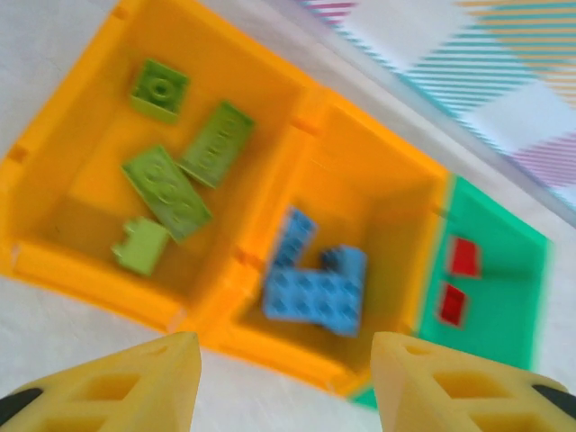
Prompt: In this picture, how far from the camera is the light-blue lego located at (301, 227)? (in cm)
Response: The z-distance from the camera to the light-blue lego located at (301, 227) is 26.7 centimetres.

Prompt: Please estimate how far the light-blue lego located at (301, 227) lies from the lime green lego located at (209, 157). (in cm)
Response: The vector from the light-blue lego located at (301, 227) to the lime green lego located at (209, 157) has a length of 8.5 centimetres.

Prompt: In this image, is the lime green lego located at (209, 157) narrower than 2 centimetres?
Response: No

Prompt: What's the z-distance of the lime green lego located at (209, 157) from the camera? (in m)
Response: The depth of the lime green lego located at (209, 157) is 0.257 metres.

